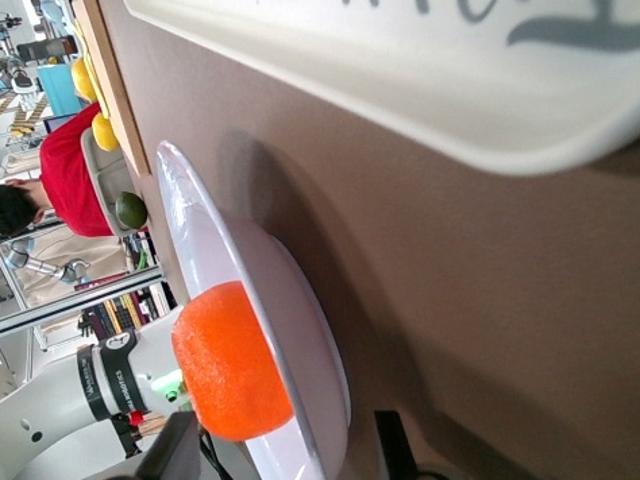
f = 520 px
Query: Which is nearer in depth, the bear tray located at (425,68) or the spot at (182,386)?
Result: bear tray located at (425,68)
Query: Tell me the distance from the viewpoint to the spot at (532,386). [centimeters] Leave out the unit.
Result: 10.7
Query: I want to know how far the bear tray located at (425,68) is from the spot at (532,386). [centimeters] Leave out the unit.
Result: 6.8
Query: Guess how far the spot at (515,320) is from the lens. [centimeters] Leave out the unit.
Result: 10.6
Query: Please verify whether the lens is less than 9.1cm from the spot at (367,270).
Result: No
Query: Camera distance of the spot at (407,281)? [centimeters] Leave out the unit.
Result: 14.3
